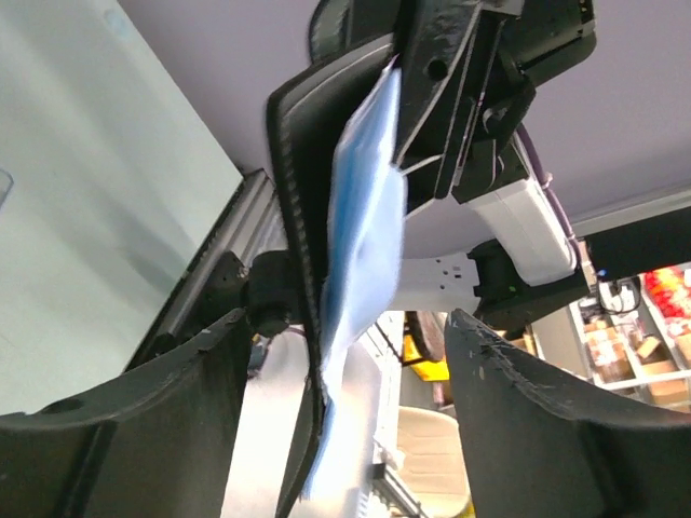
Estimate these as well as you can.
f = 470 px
Given 20 cm, is the surface at column 496, row 359 nearer the camera than that? Reply YES or NO. YES.
Judging from the image, how far is the surface at column 496, row 359 from the surface at column 190, row 423? 6.4 cm.
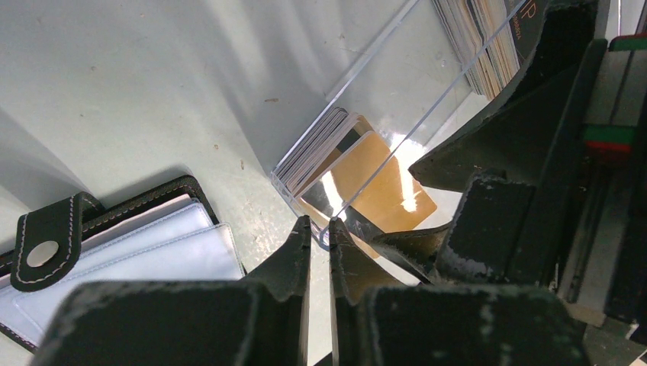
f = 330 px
Given 23 cm, is the surface at column 532, row 20 nearer the camera than that? Reply YES or NO. YES.
Judging from the image, how far is the surface at column 4, row 153 from the surface at column 130, row 257? 6.4 cm.
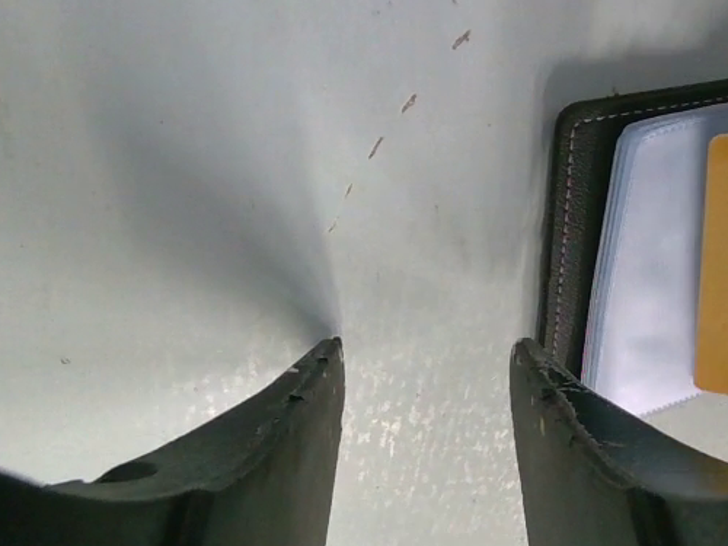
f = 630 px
Given 10 cm, is the surface at column 540, row 264 nearer the camera than that? Reply YES or NO. NO.
Judging from the image, how far is the surface at column 651, row 63 from the surface at column 428, row 376? 9.4 cm.
